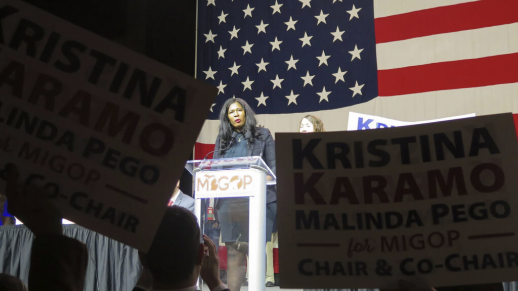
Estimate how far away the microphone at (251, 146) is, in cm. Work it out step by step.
Edge pixels: (249, 131), (252, 156)
Real size parallel to the image plane ~ 18.8 cm
Size in pixels = sqrt((252 - 249)**2 + (156 - 131)**2) = 25 px
Focal length ~ 490 px
Distance from the camera = focal length * real size / size in pixels = 490 * 18.8 / 25 = 368.5 cm
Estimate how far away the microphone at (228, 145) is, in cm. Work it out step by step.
Edge pixels: (203, 159), (233, 137)
Real size parallel to the image plane ~ 29.2 cm
Size in pixels = sqrt((233 - 203)**2 + (159 - 137)**2) = 37 px
Distance from the camera = focal length * real size / size in pixels = 490 * 29.2 / 37 = 386.7 cm
